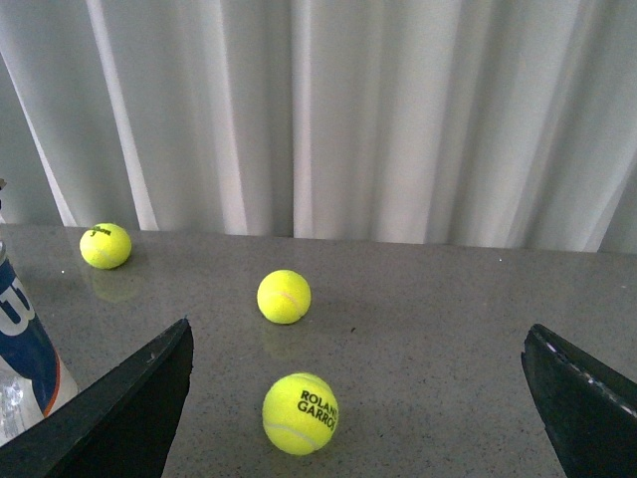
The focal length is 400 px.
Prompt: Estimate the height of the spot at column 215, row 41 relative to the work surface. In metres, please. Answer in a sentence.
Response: Its height is 0.32 m.

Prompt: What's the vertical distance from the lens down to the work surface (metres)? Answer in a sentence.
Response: The camera is at 0.34 m.

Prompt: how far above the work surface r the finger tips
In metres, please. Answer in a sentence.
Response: I'd estimate 0.28 m.

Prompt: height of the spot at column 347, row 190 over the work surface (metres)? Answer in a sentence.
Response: It's 0.09 m up.

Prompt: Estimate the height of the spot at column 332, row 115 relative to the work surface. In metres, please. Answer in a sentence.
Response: It's 0.22 m up.

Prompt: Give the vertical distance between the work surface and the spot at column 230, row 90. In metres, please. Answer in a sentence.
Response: It's 0.26 m up.

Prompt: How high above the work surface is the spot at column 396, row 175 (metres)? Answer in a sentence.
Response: It's 0.13 m up.

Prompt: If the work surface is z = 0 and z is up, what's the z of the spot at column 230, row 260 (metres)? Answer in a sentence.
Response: It's 0.00 m up.

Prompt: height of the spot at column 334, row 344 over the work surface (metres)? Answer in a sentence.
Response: Its height is 0.00 m.

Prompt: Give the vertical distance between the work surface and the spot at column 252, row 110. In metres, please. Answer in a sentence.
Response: It's 0.22 m up.

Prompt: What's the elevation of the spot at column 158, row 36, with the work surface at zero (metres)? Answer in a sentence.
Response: It's 0.32 m up.

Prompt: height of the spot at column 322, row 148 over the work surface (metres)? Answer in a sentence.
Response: Its height is 0.17 m.

